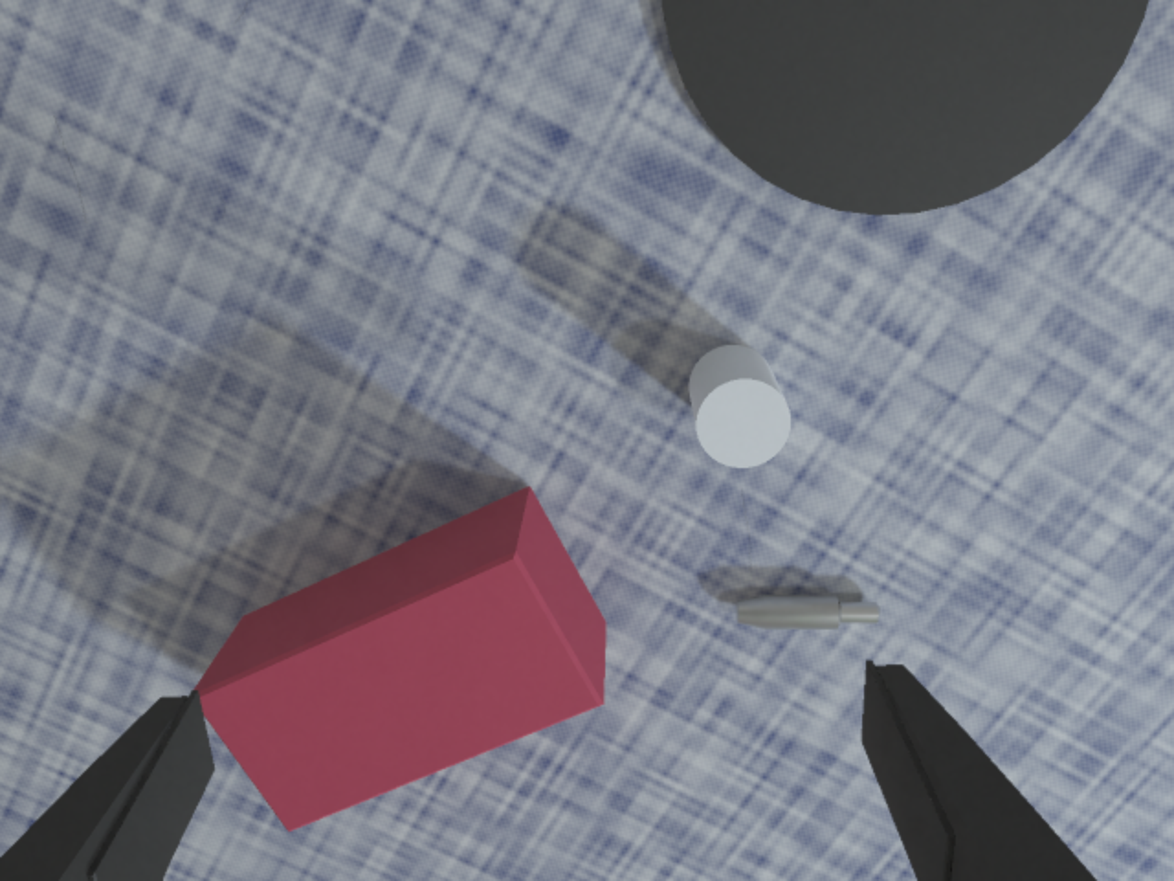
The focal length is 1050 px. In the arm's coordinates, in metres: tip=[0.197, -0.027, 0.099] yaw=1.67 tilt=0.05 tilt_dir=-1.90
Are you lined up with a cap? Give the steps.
Cap: pixel (738, 406)
Going straight down, the gripper lands at: (573, 427)
Gap right in the image ≈ 0.039 m
Gap up in the image ≈ 0.013 m
Image right, in the arm's axes = (cos(yaw), sin(yaw)) = (cos(1.67), sin(1.67)) = (-0.099, 0.995)
Image up, in the arm's axes = (-sin(yaw), cos(yaw)) = (-0.995, -0.099)
Move = gap right × image right + gap up × image up = 0.039 × (-0.099, 0.995) + 0.013 × (-0.995, -0.099) = (-0.017, 0.038) m
Target = tip + move = (0.197, -0.027) + (-0.017, 0.038) = (0.180, 0.011) m
Distance to move = √((-0.017)² + 0.038²) = 0.042 m
Lined up (within 0.02 m)? 0.042 ≥ 0.02, so no
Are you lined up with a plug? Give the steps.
Plug: pixel (804, 612)
Going straight down, the gripper lands at: (573, 427)
Gap right in the image ≈ 0.057 m
Gap up in the image ≈ -0.049 m
Image right, in the arm's axes = (cos(yaw), sin(yaw)) = (cos(1.67), sin(1.67)) = (-0.099, 0.995)
Image up, in the arm's axes = (-sin(yaw), cos(yaw)) = (-0.995, -0.099)
Move = gap right × image right + gap up × image up = 0.057 × (-0.099, 0.995) + (-0.049) × (-0.995, -0.099) = (0.043, 0.062) m
Target = tip + move = (0.197, -0.027) + (0.043, 0.062) = (0.240, 0.035) m
Distance to move = √(0.043² + 0.062²) = 0.075 m
Lined up (within 0.02 m)? 0.075 ≥ 0.02, so no
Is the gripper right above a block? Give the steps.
Block: pixel (408, 663)
Going straight down, the gripper lands at: (573, 427)
Gap right in the image ≈ -0.038 m
Gap up in the image ≈ -0.042 m
Image right, in the arm's axes = (cos(yaw), sin(yaw)) = (cos(1.67), sin(1.67)) = (-0.099, 0.995)
Image up, in the arm's axes = (-sin(yaw), cos(yaw)) = (-0.995, -0.099)
Move = gap right × image right + gap up × image up = -0.038 × (-0.099, 0.995) + (-0.042) × (-0.995, -0.099) = (0.046, -0.034) m
Target = tip + move = (0.197, -0.027) + (0.046, -0.034) = (0.243, -0.061) m
Distance to move = √(0.046² + (-0.034)²) = 0.057 m
Lined up (within 0.02 m)? 0.057 ≥ 0.02, so no
